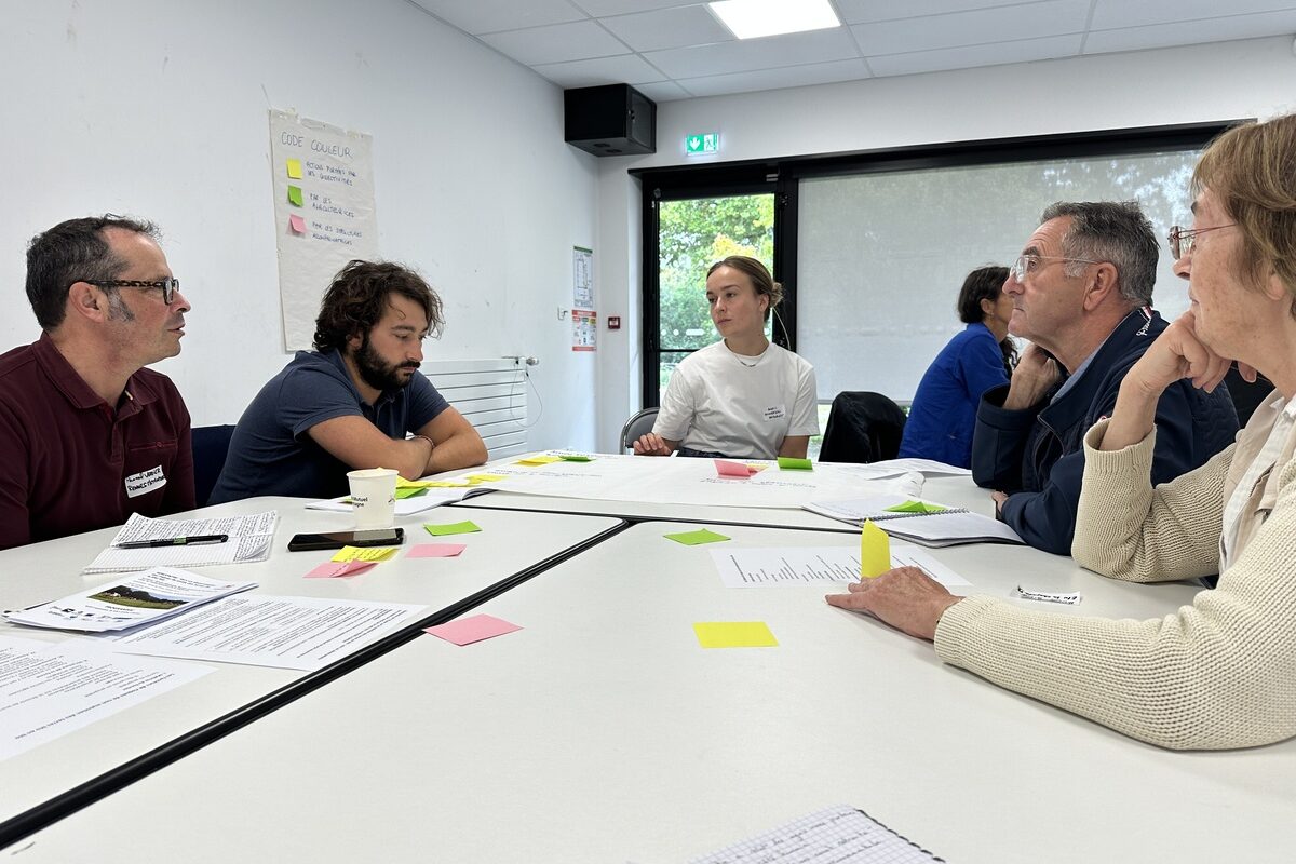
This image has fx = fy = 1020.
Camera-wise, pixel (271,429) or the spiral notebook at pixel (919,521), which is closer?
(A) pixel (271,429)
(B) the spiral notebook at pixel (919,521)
B
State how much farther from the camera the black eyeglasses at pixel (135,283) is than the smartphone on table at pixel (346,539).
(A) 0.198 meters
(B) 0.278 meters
B
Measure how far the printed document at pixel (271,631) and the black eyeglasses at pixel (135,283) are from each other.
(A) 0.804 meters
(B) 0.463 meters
A
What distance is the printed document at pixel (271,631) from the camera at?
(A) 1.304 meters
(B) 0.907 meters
B
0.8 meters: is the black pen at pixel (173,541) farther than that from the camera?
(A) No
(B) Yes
B
